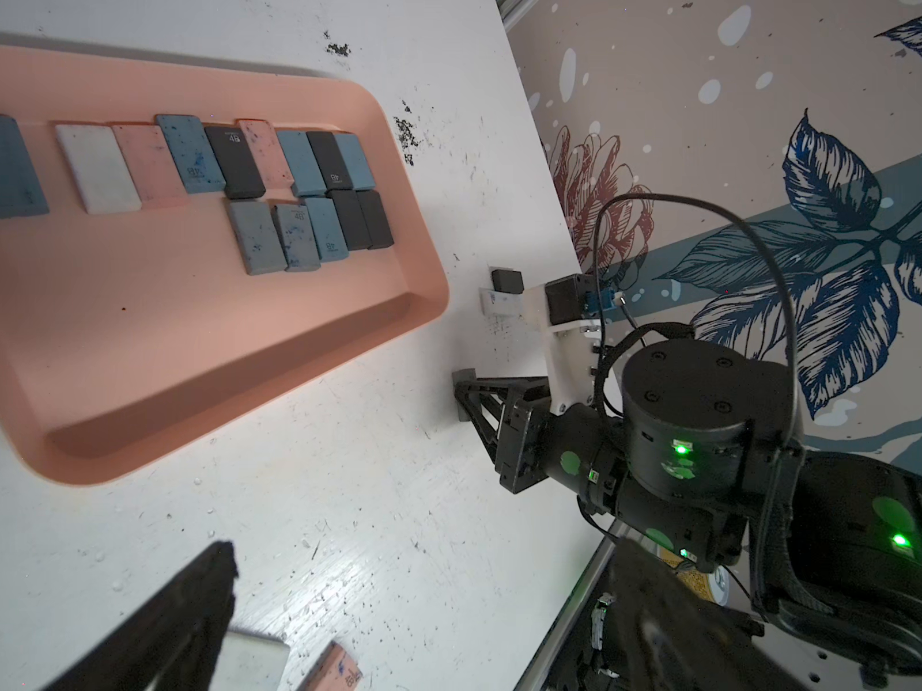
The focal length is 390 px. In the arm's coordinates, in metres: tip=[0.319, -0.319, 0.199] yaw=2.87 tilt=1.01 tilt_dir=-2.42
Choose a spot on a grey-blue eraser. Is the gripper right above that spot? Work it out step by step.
Grey-blue eraser: at (260, 246)
Spot straight below the gripper: (218, 509)
Offset right in the image ≈ -0.002 m
Offset up in the image ≈ 0.153 m
Image right, in the arm's axes = (cos(yaw), sin(yaw)) = (cos(2.87), sin(2.87)) = (-0.963, 0.268)
Image up, in the arm's axes = (-sin(yaw), cos(yaw)) = (-0.268, -0.963)
Move = offset right × image right + offset up × image up = -0.002 × (-0.963, 0.268) + 0.153 × (-0.268, -0.963) = (-0.039, -0.148) m
Goal = tip + move = (0.319, -0.319) + (-0.039, -0.148) = (0.280, -0.467) m
Distance to move = √((-0.039)² + (-0.148)²) = 0.153 m
Lined up (within 0.02 m)? 0.153 ≥ 0.02, so no
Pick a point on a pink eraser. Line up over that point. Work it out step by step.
Pink eraser: at (141, 140)
Spot straight below the gripper: (218, 509)
Offset right in the image ≈ -0.074 m
Offset up in the image ≈ 0.192 m
Image right, in the arm's axes = (cos(yaw), sin(yaw)) = (cos(2.87), sin(2.87)) = (-0.963, 0.268)
Image up, in the arm's axes = (-sin(yaw), cos(yaw)) = (-0.268, -0.963)
Move = offset right × image right + offset up × image up = -0.074 × (-0.963, 0.268) + 0.192 × (-0.268, -0.963) = (0.020, -0.205) m
Goal = tip + move = (0.319, -0.319) + (0.020, -0.205) = (0.339, -0.524) m
Distance to move = √(0.020² + (-0.205)²) = 0.206 m
Lined up before moving (within 0.02 m)? 0.206 ≥ 0.02, so no
